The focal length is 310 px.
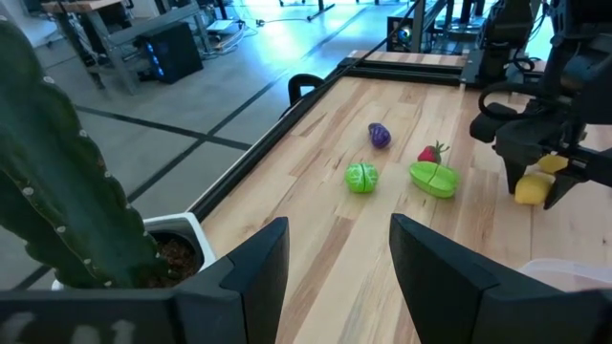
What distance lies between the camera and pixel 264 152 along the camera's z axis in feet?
2.003

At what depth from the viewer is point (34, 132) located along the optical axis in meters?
0.164

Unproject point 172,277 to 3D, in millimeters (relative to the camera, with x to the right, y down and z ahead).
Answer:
(-120, 90, 270)

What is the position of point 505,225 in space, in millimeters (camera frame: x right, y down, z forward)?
(265, 69, 415)

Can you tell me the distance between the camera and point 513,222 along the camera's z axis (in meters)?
0.419

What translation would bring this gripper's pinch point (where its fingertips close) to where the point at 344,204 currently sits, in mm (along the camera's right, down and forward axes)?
(45, 26, 376)

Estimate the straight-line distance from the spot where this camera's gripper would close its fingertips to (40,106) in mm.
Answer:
169

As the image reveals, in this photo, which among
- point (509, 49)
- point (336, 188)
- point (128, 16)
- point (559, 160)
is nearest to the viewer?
point (559, 160)

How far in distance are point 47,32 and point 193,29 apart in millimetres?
2000

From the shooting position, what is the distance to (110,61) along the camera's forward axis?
3.271 meters

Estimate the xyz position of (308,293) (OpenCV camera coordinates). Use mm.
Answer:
(-1, 145, 377)

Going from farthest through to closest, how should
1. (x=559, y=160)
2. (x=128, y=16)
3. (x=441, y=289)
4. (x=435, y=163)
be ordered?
(x=128, y=16), (x=435, y=163), (x=559, y=160), (x=441, y=289)

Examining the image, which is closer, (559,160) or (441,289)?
(441,289)

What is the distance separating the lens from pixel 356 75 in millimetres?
833

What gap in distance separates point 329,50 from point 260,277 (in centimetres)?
358.8

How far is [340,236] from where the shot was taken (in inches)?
17.22

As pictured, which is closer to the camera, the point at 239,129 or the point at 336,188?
the point at 336,188

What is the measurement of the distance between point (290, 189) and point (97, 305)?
490mm

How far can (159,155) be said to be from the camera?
221.9cm

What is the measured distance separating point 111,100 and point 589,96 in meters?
3.692

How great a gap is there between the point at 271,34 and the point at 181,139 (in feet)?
7.850

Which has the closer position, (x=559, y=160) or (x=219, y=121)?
(x=559, y=160)

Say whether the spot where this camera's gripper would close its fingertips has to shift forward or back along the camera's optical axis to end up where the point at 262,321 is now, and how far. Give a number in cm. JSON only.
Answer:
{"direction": "back", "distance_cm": 3.8}

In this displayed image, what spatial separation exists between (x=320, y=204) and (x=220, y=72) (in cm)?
321.4

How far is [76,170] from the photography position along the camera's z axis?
0.608 feet

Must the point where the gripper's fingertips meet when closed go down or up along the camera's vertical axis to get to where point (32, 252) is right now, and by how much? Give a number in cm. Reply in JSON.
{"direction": "down", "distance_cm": 3.1}

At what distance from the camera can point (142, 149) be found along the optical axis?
232.1cm
